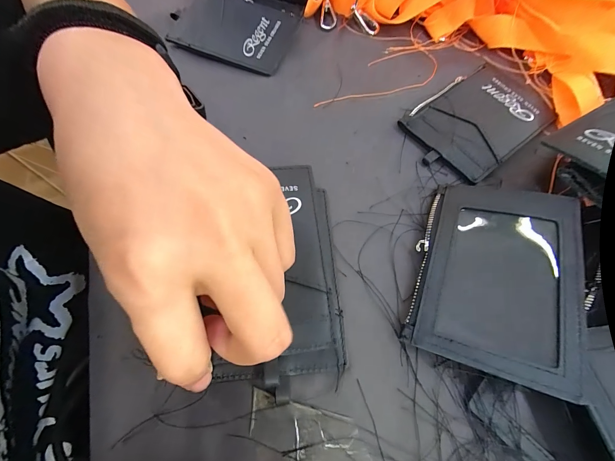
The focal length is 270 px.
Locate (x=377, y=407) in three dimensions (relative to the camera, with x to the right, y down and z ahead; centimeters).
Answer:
(3.4, 8.7, 13.4)

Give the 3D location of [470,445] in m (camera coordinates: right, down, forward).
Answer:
(0.075, 0.100, 0.126)

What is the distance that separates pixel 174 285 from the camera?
3.02 inches

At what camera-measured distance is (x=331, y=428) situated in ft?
0.42

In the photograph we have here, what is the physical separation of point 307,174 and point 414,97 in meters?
0.13

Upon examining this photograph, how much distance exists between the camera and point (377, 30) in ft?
0.89

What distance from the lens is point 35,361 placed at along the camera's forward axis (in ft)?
0.76

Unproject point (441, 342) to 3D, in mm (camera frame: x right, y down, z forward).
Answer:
(66, 55, 135)

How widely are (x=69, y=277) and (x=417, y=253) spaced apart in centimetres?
33.2

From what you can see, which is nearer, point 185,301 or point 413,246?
point 185,301

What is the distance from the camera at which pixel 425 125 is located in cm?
20.7

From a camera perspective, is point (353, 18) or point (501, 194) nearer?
point (501, 194)

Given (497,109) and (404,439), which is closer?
(404,439)

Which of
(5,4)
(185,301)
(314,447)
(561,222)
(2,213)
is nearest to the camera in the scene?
(185,301)

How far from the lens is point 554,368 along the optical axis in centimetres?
11.8

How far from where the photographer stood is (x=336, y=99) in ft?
0.75

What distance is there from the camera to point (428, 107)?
0.21 metres

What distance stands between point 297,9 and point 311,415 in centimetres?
34.1

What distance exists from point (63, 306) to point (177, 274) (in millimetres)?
291

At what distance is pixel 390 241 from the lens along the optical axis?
6.78 inches

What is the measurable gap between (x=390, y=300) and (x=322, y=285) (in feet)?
0.14

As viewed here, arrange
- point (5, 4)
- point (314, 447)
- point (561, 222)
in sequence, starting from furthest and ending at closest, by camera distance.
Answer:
point (5, 4)
point (561, 222)
point (314, 447)

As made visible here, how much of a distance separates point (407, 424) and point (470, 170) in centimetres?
16.3
